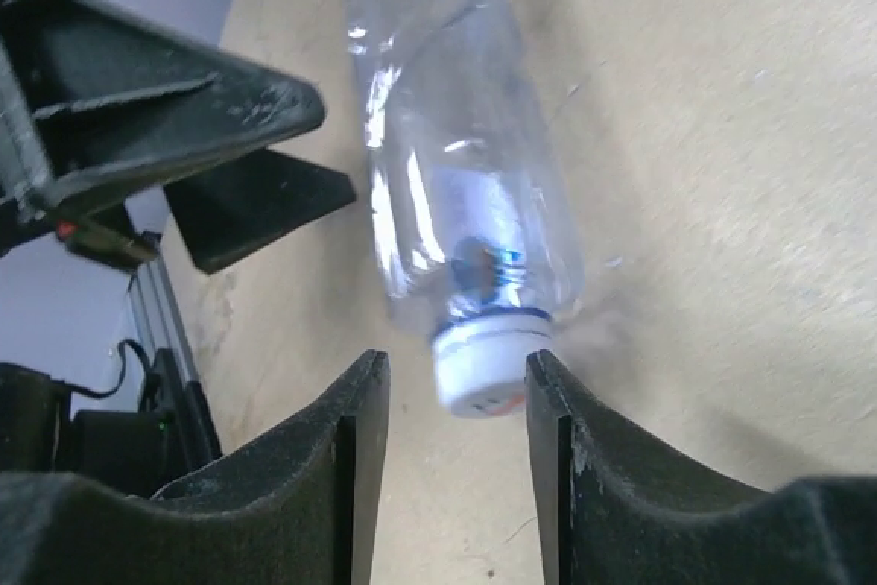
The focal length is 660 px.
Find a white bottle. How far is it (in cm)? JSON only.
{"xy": [476, 233], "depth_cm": 16.9}
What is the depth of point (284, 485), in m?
0.07
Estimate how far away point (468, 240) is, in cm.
16.9
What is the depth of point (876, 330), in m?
0.13
